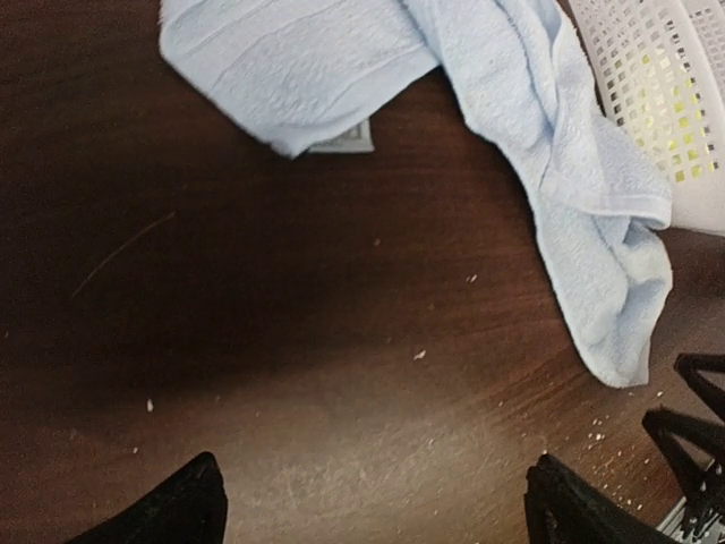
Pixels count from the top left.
the blue towel seen at <512, 59> relative to the jaws, all three axes please
Use cm.
Answer: right by 8.1 cm, up by 13.0 cm, forward by 16.7 cm
the white basket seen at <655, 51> relative to the jaws, all three axes please
Use cm.
Answer: right by 19.1 cm, up by 15.8 cm, forward by 16.6 cm
